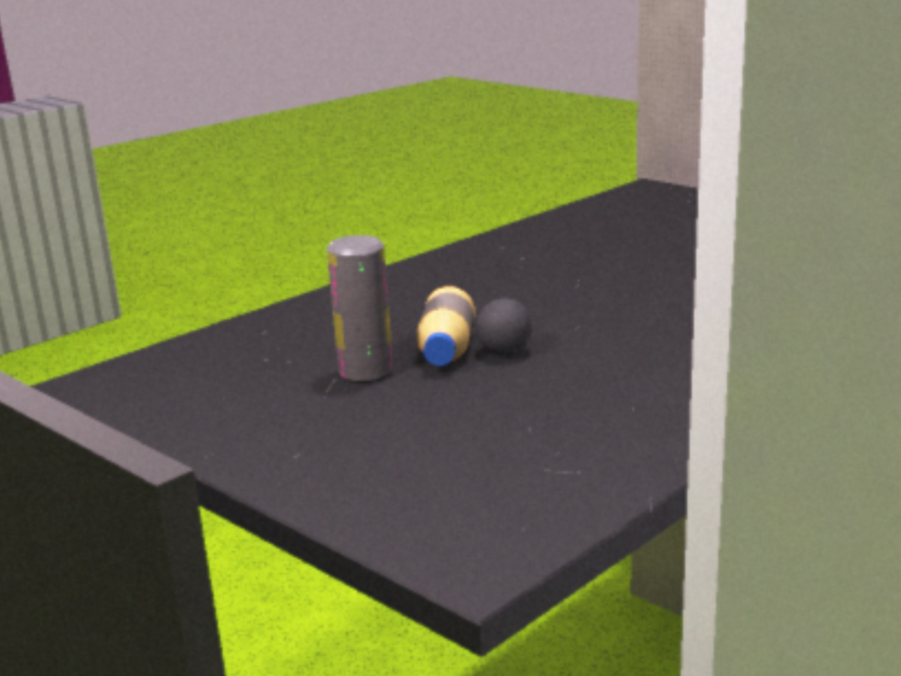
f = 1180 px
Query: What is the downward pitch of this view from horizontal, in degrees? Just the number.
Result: 22
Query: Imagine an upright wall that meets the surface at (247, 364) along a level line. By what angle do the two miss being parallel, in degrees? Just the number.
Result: 90
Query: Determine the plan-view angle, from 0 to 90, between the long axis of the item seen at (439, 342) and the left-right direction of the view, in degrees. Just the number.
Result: 84
